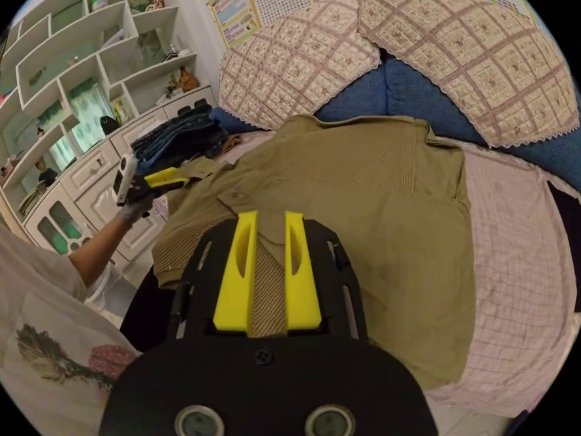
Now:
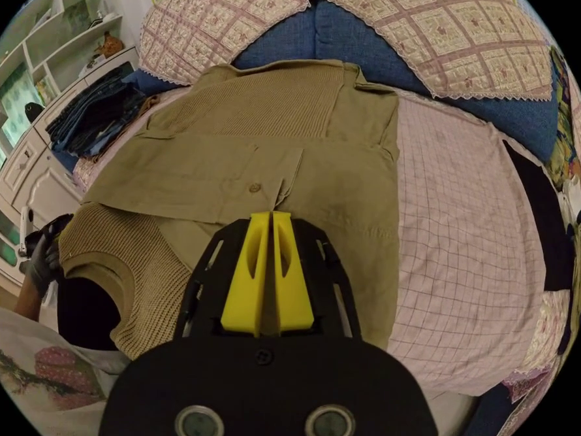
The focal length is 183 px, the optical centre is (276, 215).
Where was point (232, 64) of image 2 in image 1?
[315, 115]
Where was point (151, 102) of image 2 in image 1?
[234, 141]
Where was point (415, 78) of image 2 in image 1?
[475, 131]
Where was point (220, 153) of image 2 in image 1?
[327, 198]
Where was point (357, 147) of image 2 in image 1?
[439, 200]
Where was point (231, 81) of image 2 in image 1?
[318, 132]
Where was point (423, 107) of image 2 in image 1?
[484, 159]
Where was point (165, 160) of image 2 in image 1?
[270, 198]
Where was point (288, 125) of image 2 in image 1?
[381, 179]
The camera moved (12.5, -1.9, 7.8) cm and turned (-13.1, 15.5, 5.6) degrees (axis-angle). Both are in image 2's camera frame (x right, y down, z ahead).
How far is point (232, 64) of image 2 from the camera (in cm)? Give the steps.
In image 1: (315, 115)
Lens distortion: too large to triangulate
Estimated depth: about 68.5 cm
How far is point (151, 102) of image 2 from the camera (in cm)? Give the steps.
In image 1: (234, 141)
Lens distortion: too large to triangulate
Estimated depth: about 82.1 cm
